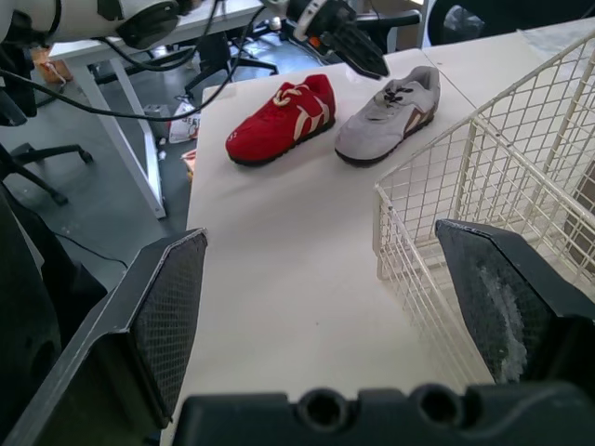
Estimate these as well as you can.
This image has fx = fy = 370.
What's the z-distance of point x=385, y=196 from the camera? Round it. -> Point x=385, y=196 appears at a camera distance of 25 cm.
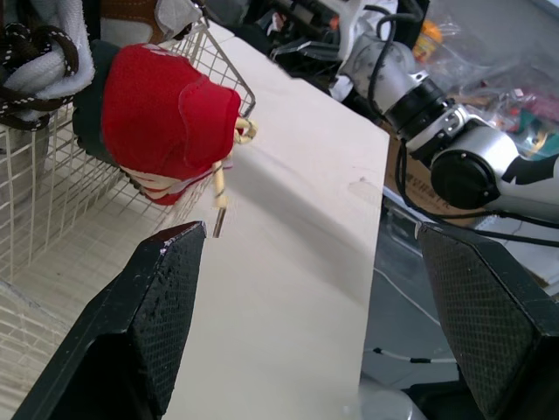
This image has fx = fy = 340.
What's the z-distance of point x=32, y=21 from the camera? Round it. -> Point x=32, y=21 appears at a camera distance of 12 cm.
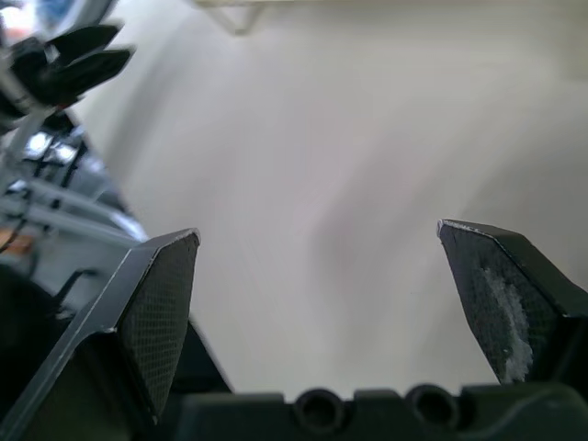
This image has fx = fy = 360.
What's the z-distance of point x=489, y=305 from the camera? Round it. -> Point x=489, y=305 appears at a camera distance of 8 cm.
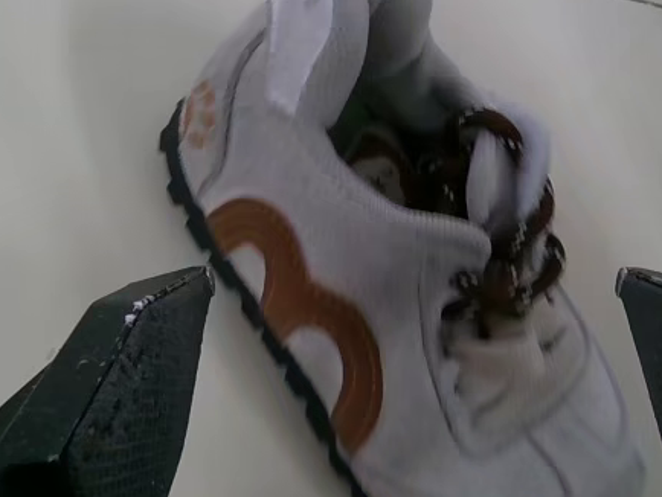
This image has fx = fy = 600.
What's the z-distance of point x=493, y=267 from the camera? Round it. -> Point x=493, y=267 appears at a camera distance of 13 cm.
